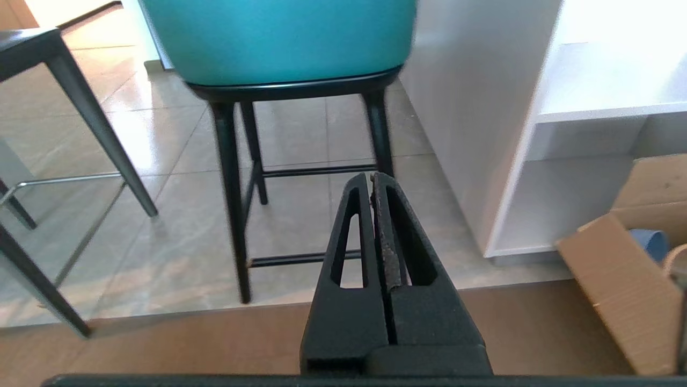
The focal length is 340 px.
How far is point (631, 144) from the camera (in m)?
0.987
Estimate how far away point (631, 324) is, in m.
0.574
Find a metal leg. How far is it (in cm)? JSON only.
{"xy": [63, 66], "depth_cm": 76.9}
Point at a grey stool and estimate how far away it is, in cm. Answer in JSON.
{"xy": [32, 47], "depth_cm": 69.4}
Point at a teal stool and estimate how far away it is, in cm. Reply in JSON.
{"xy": [256, 50], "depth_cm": 45.5}
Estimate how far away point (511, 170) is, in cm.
61.9
